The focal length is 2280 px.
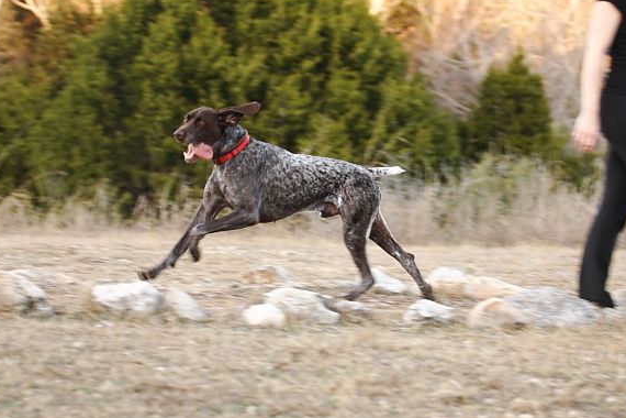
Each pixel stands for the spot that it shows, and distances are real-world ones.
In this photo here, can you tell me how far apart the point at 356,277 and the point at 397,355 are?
5.93 m

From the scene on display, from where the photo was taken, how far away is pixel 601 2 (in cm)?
1261

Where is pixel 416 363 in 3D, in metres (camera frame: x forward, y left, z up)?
(10.56, -0.48, -0.71)

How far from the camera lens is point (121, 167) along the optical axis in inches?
1085

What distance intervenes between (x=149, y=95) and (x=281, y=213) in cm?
1207

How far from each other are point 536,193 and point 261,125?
11.1ft

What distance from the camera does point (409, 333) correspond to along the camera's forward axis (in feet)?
40.4

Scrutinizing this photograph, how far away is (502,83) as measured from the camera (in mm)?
30940

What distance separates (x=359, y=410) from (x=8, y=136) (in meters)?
20.3

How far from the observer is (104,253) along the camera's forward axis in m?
18.4

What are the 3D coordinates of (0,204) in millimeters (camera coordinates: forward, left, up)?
(26773, 3671, 58)

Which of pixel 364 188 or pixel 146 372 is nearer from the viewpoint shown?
pixel 146 372

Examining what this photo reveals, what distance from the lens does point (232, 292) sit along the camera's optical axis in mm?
14754

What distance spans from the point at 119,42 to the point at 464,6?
15271mm

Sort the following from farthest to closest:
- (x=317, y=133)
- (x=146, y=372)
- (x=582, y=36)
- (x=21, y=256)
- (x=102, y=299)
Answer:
(x=582, y=36) → (x=317, y=133) → (x=21, y=256) → (x=102, y=299) → (x=146, y=372)

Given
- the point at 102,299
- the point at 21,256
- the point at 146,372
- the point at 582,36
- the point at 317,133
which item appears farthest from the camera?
the point at 582,36

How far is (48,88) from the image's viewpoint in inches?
1225

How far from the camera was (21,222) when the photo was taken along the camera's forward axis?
23.9 meters

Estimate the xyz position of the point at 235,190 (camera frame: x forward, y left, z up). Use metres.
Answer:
(14.60, 0.50, 0.12)

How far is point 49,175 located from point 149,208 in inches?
61.5

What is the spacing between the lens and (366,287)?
583 inches

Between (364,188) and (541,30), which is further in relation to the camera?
(541,30)

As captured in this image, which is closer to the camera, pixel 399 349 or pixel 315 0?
pixel 399 349
